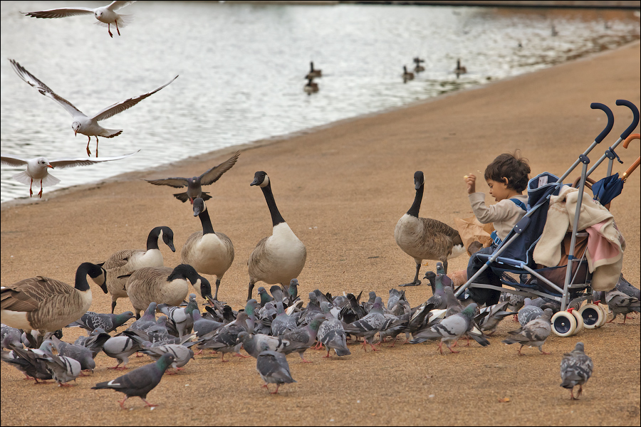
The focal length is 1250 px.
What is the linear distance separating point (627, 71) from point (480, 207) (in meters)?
45.2

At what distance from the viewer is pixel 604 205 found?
39.9 ft

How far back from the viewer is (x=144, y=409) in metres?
9.08

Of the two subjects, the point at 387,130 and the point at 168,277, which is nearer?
the point at 168,277

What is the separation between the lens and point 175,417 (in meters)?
8.72

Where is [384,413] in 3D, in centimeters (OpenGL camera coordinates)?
(45, -139, -869)

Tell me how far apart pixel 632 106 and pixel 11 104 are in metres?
46.8

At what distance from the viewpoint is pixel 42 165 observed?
33.9ft

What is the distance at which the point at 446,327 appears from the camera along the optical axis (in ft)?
34.6

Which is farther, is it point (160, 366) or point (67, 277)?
point (67, 277)

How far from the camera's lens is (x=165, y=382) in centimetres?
1019

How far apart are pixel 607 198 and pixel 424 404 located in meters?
4.02

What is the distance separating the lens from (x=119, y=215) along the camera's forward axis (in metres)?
25.1

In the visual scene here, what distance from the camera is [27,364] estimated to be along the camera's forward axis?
33.5 ft

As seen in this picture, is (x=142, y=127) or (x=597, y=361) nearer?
(x=597, y=361)

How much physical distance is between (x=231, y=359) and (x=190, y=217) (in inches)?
525

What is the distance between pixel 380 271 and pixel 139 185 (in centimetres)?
1430

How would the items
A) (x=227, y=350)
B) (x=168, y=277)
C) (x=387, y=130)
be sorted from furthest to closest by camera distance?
(x=387, y=130) → (x=168, y=277) → (x=227, y=350)

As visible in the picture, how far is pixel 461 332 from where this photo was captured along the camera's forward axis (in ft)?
34.9

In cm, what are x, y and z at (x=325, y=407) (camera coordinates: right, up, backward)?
(3, -138, -888)

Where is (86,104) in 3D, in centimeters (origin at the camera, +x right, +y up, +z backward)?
(-1025, 479, -5466)

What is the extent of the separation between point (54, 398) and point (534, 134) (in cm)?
2654

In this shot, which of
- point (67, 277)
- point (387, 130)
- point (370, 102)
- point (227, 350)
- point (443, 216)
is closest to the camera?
point (227, 350)
